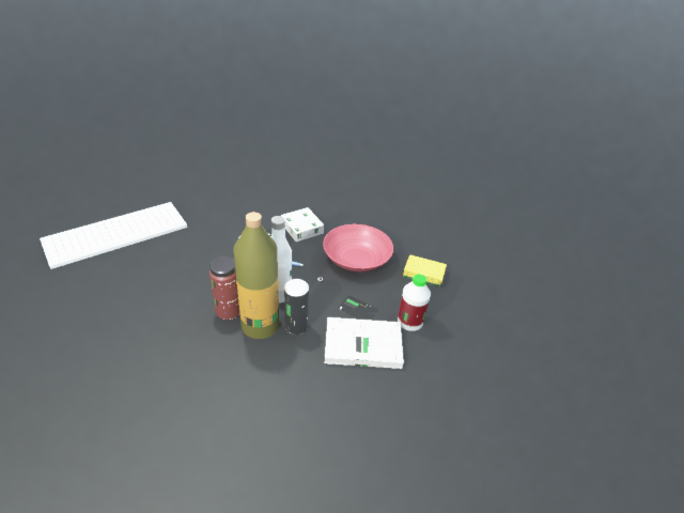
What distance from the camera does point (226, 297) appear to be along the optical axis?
3.562 ft

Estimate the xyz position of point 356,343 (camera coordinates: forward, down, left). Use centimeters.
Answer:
(108.3, 19.6, -3.2)

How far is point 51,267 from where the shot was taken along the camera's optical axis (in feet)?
4.025

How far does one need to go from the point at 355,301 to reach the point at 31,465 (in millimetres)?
730

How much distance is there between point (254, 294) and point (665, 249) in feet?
4.127

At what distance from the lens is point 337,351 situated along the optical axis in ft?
3.489

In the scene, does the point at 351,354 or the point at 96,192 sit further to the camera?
the point at 96,192

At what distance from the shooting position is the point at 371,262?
1326mm

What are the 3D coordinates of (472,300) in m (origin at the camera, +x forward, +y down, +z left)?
(1.243, 0.115, -0.337)

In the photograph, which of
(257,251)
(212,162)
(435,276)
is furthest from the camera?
(212,162)

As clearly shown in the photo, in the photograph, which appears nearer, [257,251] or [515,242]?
[257,251]

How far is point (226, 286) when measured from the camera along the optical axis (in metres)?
1.065

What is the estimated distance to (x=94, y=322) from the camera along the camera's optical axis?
3.634 feet

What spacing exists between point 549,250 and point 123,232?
1224mm

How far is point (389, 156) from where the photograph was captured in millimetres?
1804

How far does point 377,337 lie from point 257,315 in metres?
0.277

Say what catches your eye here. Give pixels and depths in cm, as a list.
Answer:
- box (302, 224): 139.1 cm
- jar (224, 288): 106.6 cm
- bowl (358, 247): 137.2 cm
- can (296, 306): 105.2 cm

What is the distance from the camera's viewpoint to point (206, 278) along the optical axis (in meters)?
1.242
